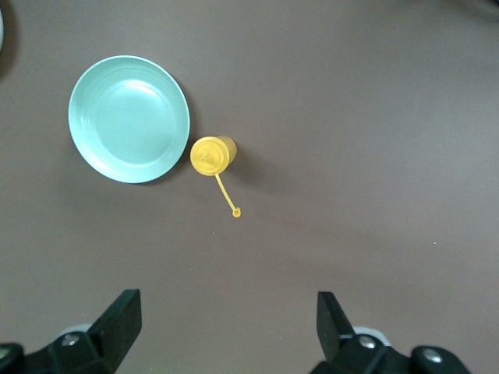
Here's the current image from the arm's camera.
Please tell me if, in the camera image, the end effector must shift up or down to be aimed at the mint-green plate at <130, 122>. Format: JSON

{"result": "up"}

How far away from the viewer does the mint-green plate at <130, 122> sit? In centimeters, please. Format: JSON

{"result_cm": 49.9}

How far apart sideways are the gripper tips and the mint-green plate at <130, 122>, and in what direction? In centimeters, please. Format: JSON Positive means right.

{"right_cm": -18.7}

